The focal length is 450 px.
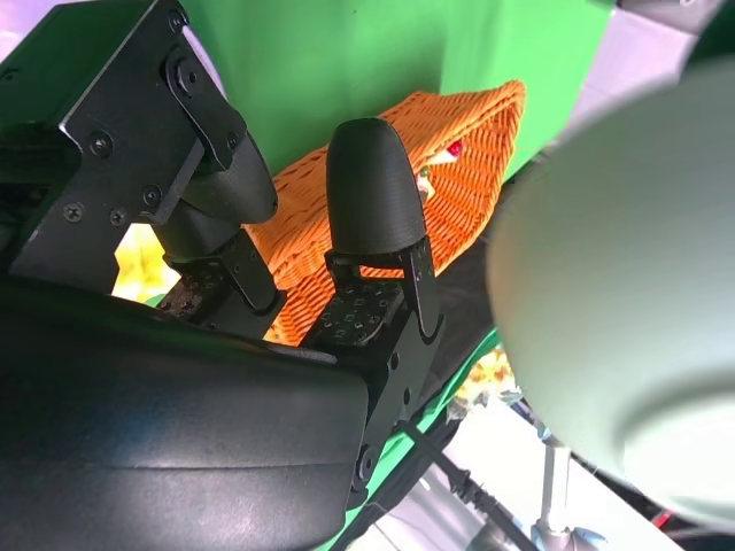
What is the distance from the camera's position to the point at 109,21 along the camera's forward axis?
0.225ft

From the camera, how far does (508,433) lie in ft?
5.380

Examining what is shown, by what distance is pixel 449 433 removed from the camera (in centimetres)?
117.8

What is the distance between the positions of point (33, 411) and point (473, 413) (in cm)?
108.6

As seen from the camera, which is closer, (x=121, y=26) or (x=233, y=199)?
(x=121, y=26)

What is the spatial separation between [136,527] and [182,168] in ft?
0.180

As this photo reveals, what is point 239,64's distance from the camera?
0.275 meters

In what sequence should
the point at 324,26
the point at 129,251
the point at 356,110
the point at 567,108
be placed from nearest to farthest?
the point at 129,251 → the point at 324,26 → the point at 356,110 → the point at 567,108

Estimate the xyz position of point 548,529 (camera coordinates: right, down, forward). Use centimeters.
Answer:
(54.8, 80.3, 138.5)

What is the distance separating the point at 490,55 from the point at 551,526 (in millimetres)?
1437

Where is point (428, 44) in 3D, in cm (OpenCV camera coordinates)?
(5.1, -21.2, 40.7)

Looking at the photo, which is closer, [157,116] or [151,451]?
[151,451]

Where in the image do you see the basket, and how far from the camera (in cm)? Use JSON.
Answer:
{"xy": [449, 173], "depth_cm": 50.5}

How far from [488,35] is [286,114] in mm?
265

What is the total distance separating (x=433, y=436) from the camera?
3.610 feet

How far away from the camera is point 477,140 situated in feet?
1.525

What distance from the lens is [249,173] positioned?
0.098 metres

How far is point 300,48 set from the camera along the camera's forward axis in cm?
30.4

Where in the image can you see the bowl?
(620, 311)
